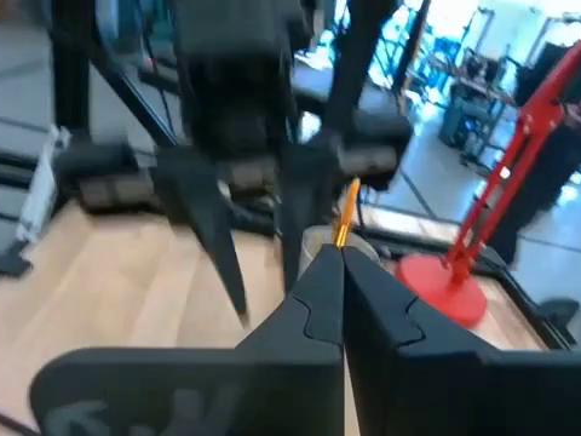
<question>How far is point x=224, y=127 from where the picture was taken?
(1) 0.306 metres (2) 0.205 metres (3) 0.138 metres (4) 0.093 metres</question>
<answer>(2)</answer>
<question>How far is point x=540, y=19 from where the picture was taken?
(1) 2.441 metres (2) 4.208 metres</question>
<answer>(2)</answer>
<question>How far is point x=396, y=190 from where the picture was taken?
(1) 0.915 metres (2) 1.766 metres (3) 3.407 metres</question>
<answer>(3)</answer>
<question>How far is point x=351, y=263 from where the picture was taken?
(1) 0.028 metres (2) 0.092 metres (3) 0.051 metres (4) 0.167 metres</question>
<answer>(2)</answer>
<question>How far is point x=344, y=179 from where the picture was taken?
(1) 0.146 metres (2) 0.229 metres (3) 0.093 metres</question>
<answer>(2)</answer>
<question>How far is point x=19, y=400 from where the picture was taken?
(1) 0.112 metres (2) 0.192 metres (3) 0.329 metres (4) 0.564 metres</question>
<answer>(3)</answer>
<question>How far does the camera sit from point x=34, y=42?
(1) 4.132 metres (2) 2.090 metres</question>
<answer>(1)</answer>
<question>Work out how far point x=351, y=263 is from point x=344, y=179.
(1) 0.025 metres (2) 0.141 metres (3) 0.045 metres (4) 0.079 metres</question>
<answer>(2)</answer>
